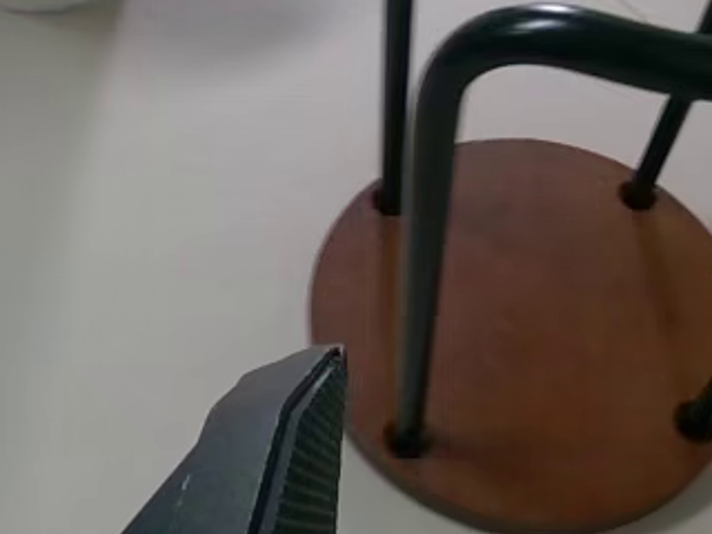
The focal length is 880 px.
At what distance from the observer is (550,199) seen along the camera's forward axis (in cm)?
23.1

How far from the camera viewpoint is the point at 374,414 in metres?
0.193

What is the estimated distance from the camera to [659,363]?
203mm

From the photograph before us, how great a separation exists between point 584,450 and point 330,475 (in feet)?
0.378

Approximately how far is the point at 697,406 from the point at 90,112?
0.179m

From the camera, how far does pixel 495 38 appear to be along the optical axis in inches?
3.79

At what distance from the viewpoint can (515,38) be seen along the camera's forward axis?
95mm

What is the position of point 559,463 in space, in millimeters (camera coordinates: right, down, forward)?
(44, 43, 186)

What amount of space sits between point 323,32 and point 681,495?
0.172m

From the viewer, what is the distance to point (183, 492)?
0.072 metres

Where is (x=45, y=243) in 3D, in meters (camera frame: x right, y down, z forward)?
(-0.076, -0.006, 0.226)

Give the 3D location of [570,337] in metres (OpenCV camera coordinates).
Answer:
(0.051, 0.017, 0.206)

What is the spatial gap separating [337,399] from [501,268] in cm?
12.9

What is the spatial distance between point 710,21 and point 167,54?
15.9 centimetres

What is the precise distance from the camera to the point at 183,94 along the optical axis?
0.259 metres

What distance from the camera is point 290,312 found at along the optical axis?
8.49 inches

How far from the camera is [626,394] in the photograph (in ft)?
0.648

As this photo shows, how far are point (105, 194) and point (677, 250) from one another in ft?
0.491
